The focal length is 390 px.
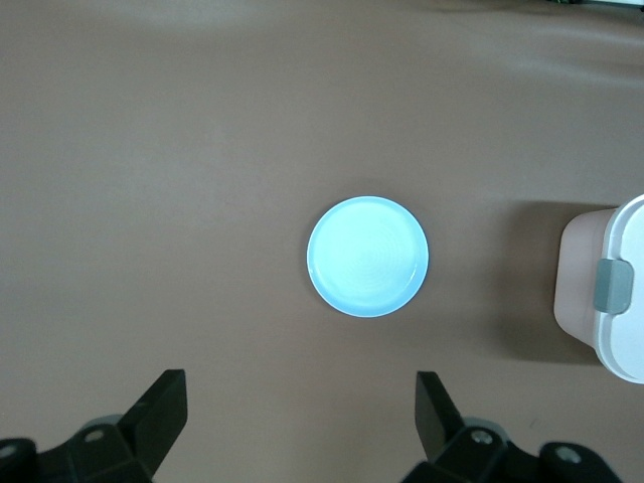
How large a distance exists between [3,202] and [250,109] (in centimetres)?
41.3

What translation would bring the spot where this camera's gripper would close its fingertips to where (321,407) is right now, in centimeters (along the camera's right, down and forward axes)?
(0.4, 19.9, 46.6)

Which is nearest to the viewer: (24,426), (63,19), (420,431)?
(420,431)

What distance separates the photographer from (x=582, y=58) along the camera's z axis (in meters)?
0.601

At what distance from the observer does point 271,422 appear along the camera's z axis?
631mm

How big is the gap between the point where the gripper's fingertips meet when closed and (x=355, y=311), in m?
0.450

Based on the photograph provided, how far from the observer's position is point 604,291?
468mm

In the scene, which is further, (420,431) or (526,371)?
(526,371)

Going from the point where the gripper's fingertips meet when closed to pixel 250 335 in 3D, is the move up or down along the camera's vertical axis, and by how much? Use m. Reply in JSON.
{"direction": "down", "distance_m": 0.081}

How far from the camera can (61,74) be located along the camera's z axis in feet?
1.952

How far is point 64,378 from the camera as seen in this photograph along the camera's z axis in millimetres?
624

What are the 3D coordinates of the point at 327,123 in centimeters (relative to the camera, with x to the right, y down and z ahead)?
(0.4, -19.0, 60.4)

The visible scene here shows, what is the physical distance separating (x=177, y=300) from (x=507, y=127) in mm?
587

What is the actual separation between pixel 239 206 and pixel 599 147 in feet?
1.879

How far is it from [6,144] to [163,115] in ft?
0.814

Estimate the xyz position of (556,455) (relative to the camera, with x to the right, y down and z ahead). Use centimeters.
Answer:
(5.8, 5.2, 9.7)

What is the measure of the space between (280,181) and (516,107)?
1.270 ft

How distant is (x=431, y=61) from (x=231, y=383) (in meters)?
0.597

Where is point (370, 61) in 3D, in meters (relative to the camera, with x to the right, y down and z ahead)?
(0.070, -0.284, 0.599)

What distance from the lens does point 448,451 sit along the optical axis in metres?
0.101

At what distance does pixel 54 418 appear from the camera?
2.059 feet

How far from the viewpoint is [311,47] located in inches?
23.49

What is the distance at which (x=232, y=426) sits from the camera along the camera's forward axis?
24.85 inches

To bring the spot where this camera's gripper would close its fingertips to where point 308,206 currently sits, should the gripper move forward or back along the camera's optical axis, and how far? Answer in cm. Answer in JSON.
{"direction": "forward", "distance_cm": 44.7}

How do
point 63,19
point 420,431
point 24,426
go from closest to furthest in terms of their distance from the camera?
1. point 420,431
2. point 63,19
3. point 24,426
